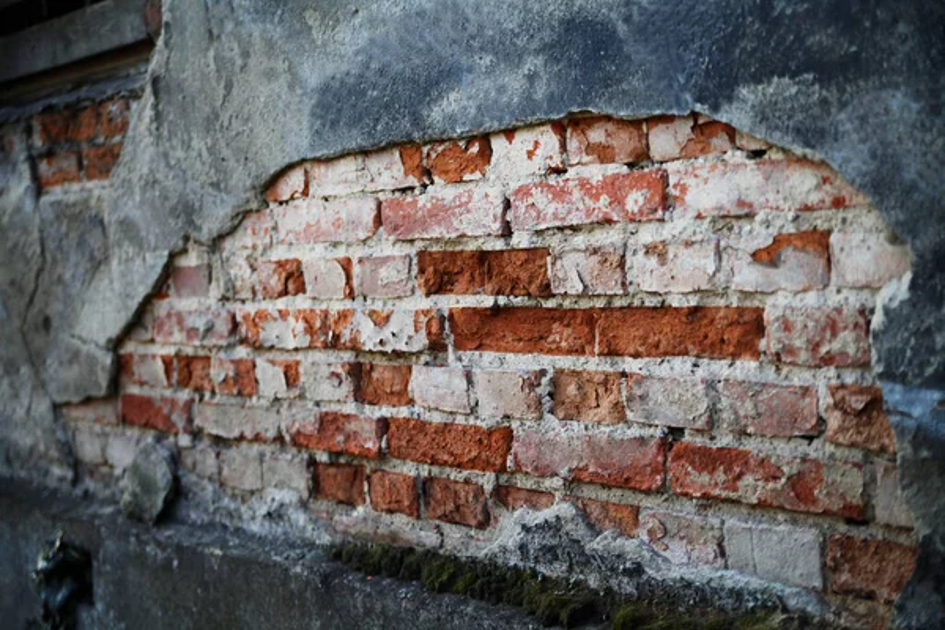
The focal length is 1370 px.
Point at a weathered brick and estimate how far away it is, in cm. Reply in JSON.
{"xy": [756, 188], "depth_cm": 161.8}
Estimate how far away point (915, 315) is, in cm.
151.7
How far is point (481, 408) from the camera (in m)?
1.883
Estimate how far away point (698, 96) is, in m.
1.627
